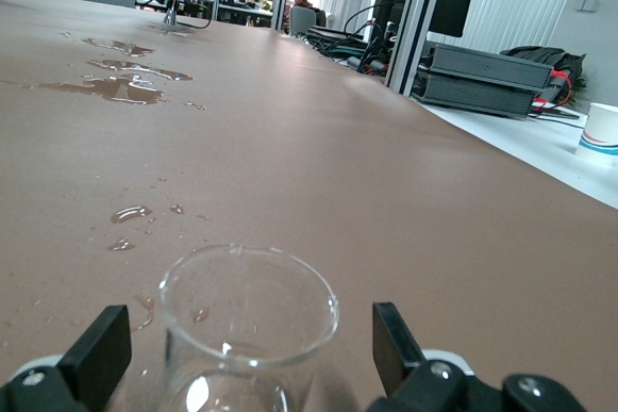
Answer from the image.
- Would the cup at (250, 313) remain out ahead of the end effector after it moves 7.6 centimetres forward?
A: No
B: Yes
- A
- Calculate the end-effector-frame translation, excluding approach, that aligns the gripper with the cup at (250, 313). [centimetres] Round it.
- 0 centimetres to the left, 2 centimetres down
